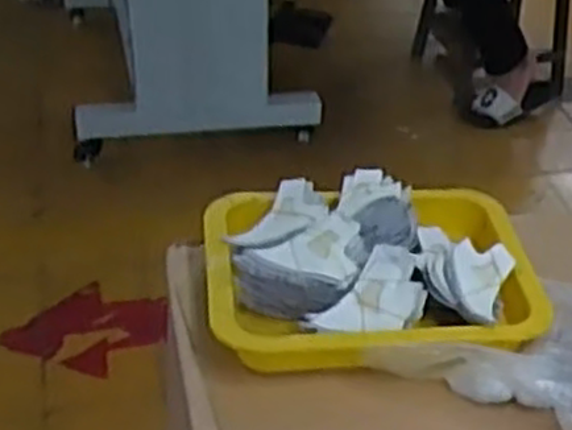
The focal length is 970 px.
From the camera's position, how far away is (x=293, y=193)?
0.767 meters

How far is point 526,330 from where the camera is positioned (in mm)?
698

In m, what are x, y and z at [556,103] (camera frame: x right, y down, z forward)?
(0.664, -0.275, 2.338)

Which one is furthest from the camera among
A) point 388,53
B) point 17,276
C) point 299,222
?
point 388,53

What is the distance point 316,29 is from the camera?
243.5 cm

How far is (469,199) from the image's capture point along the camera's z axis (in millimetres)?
803

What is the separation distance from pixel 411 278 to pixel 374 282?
38 millimetres

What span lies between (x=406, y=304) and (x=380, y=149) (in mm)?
1444

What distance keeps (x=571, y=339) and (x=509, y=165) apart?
1.489 metres

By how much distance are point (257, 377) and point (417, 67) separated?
72.52 inches

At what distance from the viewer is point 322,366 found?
668mm

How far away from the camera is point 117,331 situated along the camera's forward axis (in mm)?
1645

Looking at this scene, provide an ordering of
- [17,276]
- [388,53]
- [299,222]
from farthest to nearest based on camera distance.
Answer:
[388,53] > [17,276] > [299,222]

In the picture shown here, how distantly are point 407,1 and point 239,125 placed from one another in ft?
3.311

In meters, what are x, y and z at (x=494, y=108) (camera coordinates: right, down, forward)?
(0.484, -0.247, 2.227)

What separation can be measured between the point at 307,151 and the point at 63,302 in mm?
634

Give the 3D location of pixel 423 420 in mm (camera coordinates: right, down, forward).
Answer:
(95, 142, 665)

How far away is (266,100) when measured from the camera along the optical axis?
201.6 centimetres

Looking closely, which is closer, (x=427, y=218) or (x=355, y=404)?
(x=355, y=404)

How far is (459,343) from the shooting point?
0.660 m

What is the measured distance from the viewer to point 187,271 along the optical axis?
0.777 metres

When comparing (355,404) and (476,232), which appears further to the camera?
(476,232)
